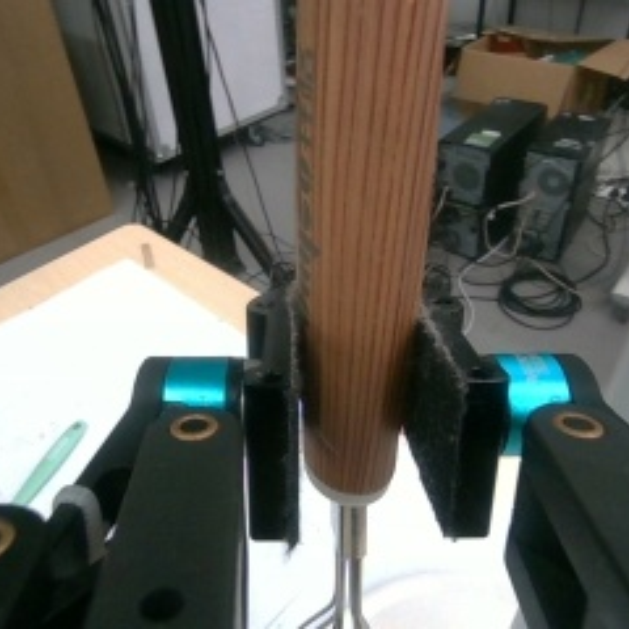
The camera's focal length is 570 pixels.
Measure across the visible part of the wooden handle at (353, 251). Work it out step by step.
Actual size ≈ 1.9 cm
Opposite edges: (300, 251), (423, 251)
Size in pixels = 423 - 300 = 123 px
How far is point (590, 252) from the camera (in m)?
1.721
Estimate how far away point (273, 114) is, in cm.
265.3
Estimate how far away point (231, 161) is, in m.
2.439
